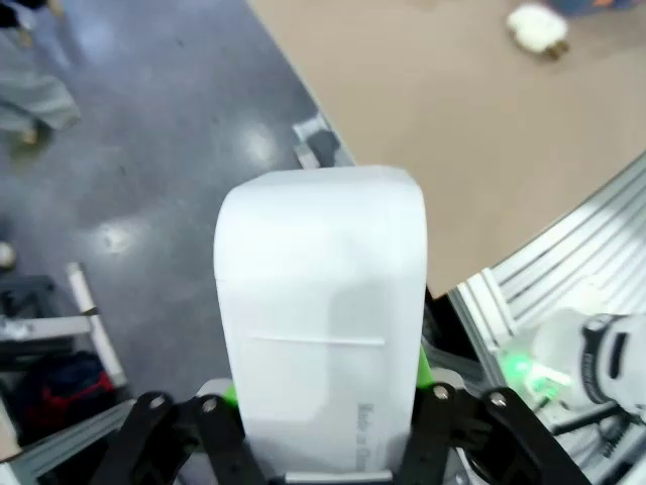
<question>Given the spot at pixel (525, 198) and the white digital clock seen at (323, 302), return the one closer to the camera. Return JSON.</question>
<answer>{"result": "white digital clock seen at (323, 302)"}</answer>
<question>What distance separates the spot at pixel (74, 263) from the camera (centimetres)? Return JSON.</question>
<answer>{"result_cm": 122.8}</answer>
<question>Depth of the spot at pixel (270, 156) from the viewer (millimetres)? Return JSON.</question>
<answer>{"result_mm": 1320}</answer>
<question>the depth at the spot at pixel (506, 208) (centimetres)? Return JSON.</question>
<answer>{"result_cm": 37.3}</answer>
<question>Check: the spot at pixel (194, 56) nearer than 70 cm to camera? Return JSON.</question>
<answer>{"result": false}</answer>
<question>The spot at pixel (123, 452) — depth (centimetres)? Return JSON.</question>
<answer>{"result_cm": 7.6}</answer>
